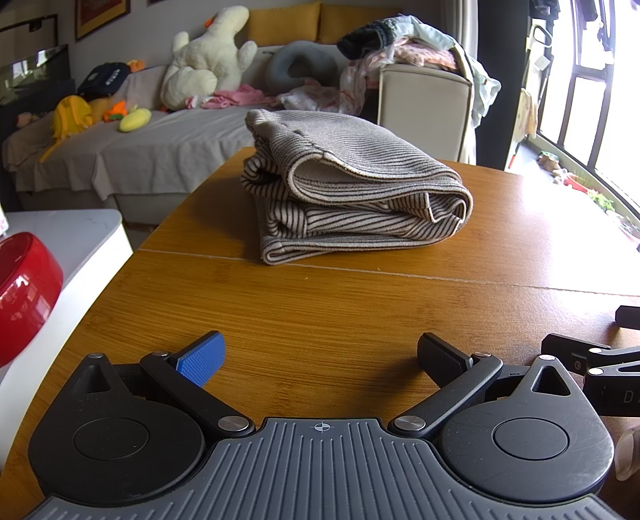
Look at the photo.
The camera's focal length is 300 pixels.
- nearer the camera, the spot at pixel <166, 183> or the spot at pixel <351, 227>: The spot at pixel <351, 227>.
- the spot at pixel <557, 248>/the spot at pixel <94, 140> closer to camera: The spot at pixel <557, 248>.
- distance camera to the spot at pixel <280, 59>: 1059 mm.
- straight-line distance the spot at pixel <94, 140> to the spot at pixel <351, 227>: 1408 mm.
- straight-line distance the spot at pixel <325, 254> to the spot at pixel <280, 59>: 1223 mm.
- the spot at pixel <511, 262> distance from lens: 213 mm.
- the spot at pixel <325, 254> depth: 217 mm.
